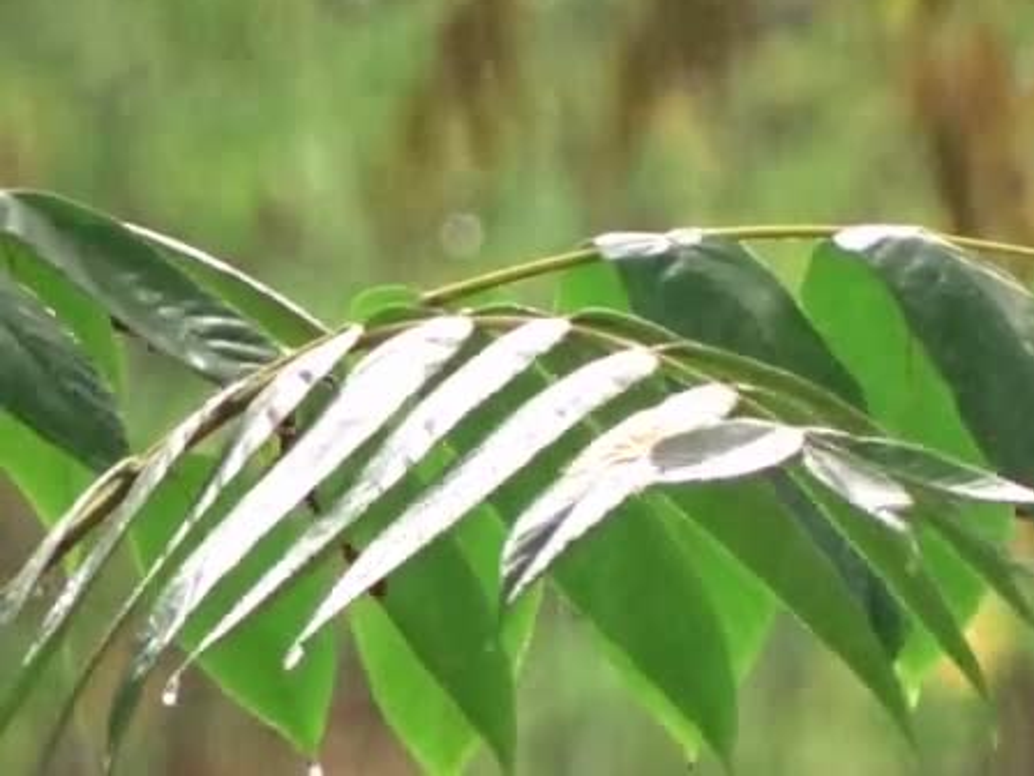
The spot at pixel <758, 506> sits 27.2 inches from the camera.
The distance separating the green leaflet at <603, 566> and the spot at pixel <1012, 444> is roughly 3.9 inches.
Along the camera's viewing axis, the green leaflet at <603, 566> is 30.3 inches out.
The spot at pixel <815, 580> has a depth from the camera of 26.6 inches.
The distance between the lens and the spot at pixel <5, 209> is 34.7 inches.
Along the camera's viewing axis, the spot at pixel <1012, 444> is 31.2 inches out.
